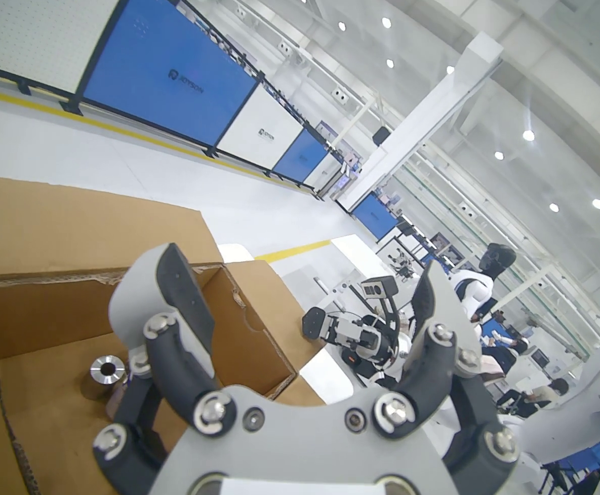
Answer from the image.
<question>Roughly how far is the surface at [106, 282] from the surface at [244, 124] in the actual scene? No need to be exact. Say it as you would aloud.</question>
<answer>Three hundred forty-four centimetres.</answer>
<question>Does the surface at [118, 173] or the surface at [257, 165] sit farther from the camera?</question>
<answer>The surface at [257, 165].</answer>
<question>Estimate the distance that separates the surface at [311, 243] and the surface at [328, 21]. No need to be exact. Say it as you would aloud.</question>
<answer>Eight hundred thirty-six centimetres.</answer>
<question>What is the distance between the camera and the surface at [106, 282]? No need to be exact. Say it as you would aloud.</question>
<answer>Twenty-nine centimetres.</answer>
